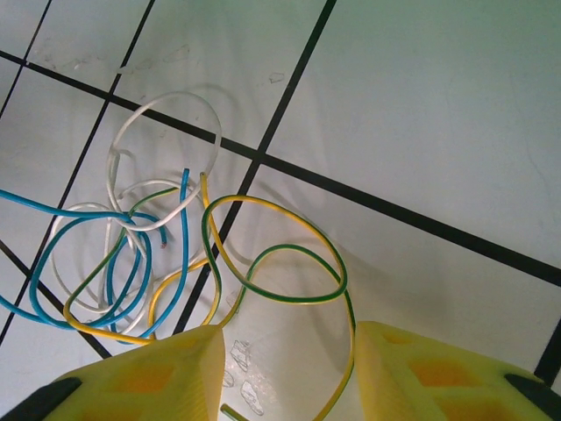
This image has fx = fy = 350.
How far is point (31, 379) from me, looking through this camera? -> I'd say 16.1 centimetres.
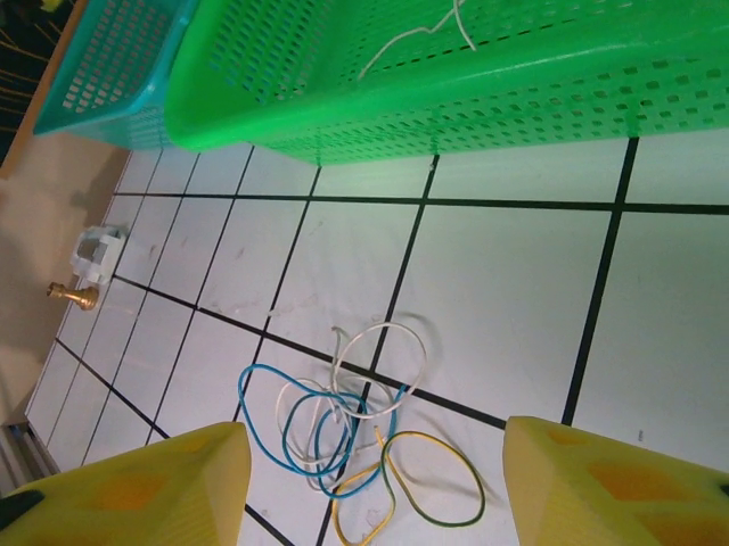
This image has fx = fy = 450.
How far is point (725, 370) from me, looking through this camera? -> I'd say 14.8 centimetres.
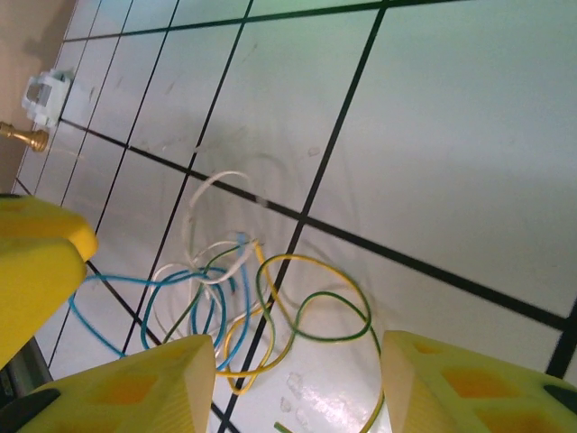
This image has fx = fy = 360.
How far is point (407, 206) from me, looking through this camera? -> I'd say 12.9 centimetres.
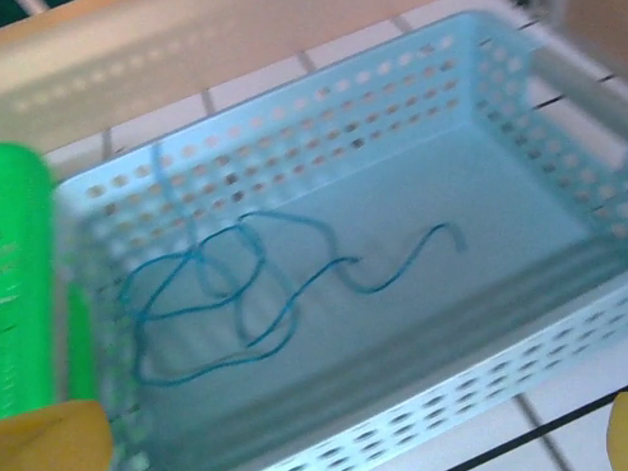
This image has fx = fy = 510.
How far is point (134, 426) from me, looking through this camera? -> I'd say 25.5 centimetres.
